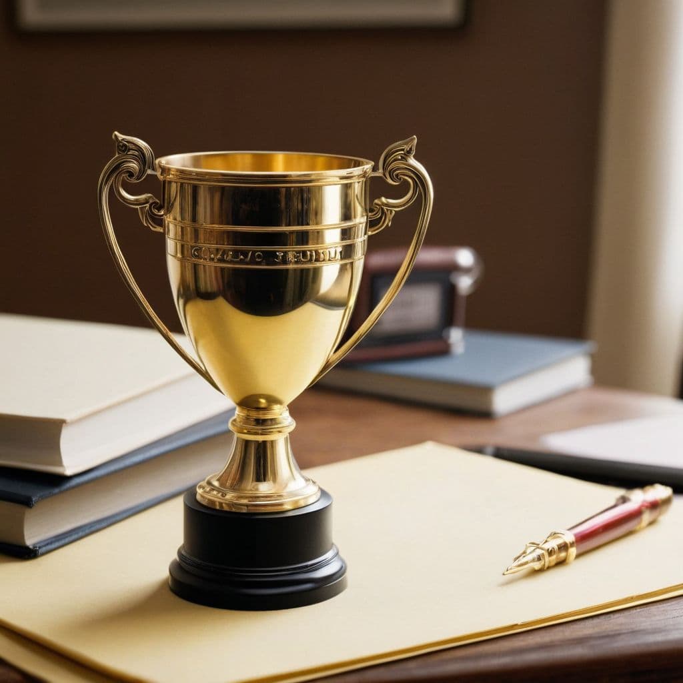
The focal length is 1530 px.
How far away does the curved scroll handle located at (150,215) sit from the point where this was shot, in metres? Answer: 0.806
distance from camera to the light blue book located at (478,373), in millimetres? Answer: 1259
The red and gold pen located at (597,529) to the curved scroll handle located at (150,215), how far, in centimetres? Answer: 30.6
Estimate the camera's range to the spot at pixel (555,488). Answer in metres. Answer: 0.967
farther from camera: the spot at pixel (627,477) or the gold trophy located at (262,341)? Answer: spot at pixel (627,477)
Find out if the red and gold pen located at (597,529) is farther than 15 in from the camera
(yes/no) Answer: yes
